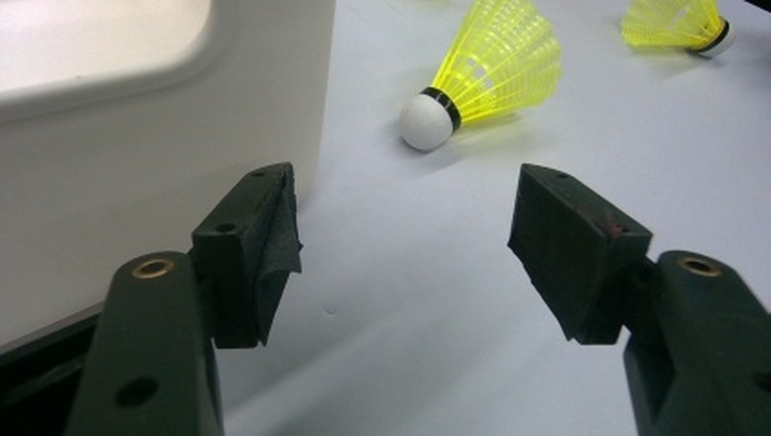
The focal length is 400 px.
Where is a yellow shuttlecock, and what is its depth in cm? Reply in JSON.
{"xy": [499, 71], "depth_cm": 18.9}
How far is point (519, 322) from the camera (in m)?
0.156
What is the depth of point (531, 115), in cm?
24.0
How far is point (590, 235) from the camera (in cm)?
7.9
